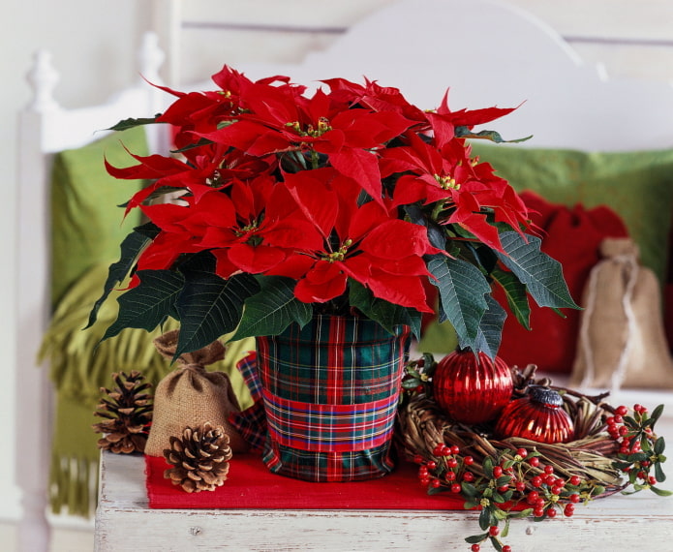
front-most of the green cushion at pixel column 90, row 206, the red glass ball ornament at pixel column 472, row 386 ... The red glass ball ornament.
the burlap gift bag at pixel column 191, row 396 aperture needed ... 78 mm.
the red glass ball ornament at pixel column 472, row 386 measured width ... 75 mm.
width of the tartan fabric pot cover at pixel column 332, row 397 in scene ... 145 mm.
